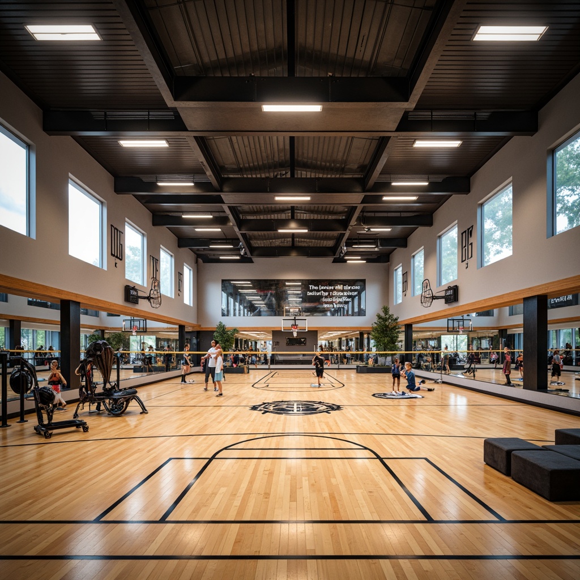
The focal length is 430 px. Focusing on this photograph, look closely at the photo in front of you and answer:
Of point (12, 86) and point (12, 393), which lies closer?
point (12, 86)

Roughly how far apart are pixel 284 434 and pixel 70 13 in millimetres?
8399

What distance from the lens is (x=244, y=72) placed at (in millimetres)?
9273

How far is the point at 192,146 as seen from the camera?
11461 millimetres

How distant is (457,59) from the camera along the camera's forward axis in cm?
866

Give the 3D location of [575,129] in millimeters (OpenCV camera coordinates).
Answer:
(6524, -3653, 9750)

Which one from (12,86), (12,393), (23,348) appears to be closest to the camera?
(12,86)

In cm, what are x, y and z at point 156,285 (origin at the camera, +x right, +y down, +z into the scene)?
(-613, -19, 1953)

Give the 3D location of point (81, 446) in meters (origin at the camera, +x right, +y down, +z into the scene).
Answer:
(-3.63, 2.73, 7.45)

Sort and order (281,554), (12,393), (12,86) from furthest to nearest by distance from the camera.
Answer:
(12,393) → (12,86) → (281,554)

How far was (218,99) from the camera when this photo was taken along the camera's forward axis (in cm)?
867

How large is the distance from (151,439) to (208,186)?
31.4ft

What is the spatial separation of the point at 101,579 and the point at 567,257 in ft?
35.3

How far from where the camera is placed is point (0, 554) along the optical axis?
369cm

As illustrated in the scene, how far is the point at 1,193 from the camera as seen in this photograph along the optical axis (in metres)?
9.36

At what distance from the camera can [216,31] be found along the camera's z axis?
804 cm

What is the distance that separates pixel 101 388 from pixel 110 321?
1715 centimetres

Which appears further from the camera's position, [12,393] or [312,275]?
[312,275]

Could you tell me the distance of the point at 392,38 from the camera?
8.12 m

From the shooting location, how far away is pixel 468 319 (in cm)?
2314

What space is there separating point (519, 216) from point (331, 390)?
27.6ft

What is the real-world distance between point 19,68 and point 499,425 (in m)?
12.7

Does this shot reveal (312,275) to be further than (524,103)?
Yes
